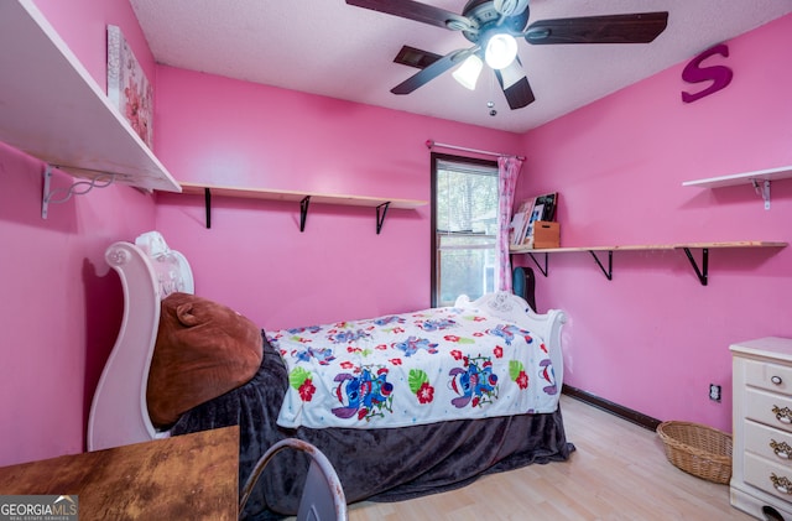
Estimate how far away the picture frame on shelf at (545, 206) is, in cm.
314.6
